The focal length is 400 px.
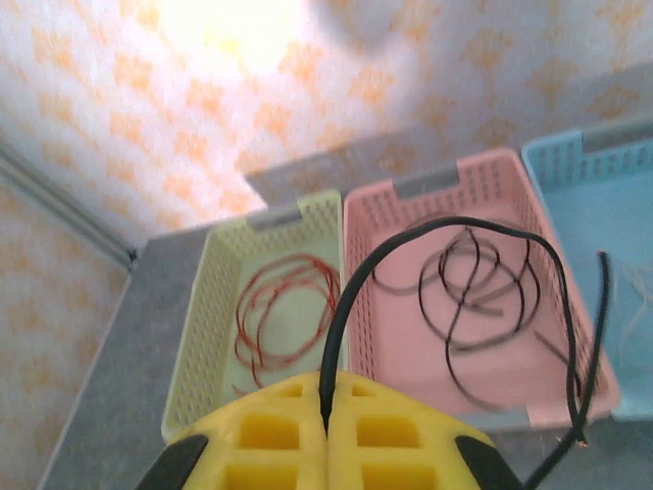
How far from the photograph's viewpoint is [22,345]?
614 millimetres

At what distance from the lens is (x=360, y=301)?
45.7cm

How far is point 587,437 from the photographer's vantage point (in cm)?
34.4

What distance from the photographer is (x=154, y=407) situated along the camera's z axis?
536 mm

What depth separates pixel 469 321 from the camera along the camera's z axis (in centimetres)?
43.9

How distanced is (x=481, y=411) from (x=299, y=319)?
0.803 feet

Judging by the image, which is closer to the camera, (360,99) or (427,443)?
(427,443)

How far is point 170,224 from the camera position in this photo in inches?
29.64

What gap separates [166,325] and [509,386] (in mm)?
492

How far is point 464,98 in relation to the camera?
20.42 inches

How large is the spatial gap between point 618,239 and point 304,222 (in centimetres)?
37.7

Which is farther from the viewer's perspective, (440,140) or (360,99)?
(440,140)

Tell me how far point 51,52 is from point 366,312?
1.679ft

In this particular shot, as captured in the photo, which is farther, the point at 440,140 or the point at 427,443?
the point at 440,140

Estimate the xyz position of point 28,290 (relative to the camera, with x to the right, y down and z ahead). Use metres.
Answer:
(-0.487, 0.078, 0.636)

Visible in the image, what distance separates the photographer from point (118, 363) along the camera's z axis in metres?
0.612

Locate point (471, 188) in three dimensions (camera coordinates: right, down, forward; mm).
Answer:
(174, -66, 491)
